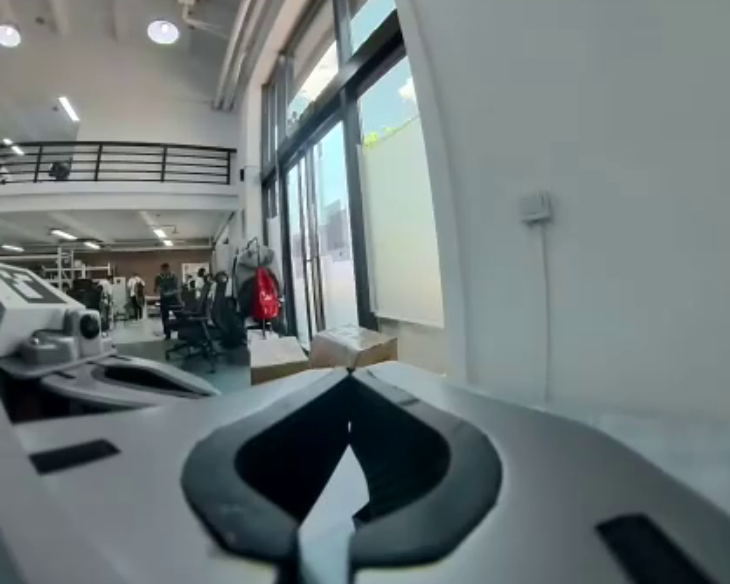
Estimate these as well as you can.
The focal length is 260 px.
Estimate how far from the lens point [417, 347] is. That's 72.2 in.
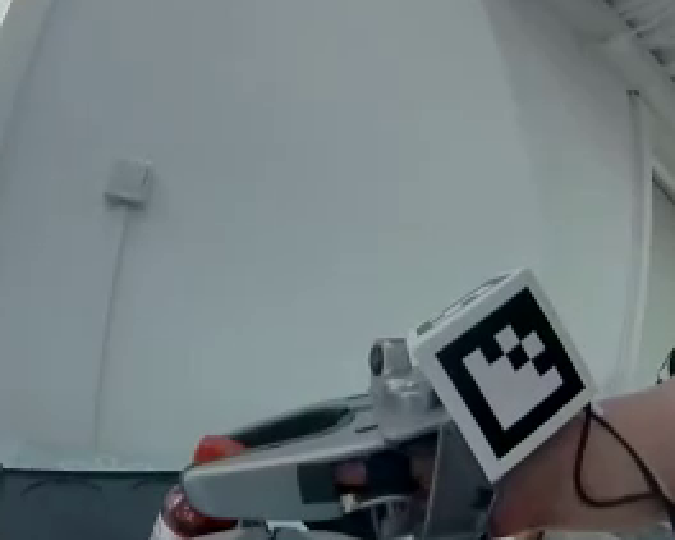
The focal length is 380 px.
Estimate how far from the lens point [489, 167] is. That's 46.5 in.
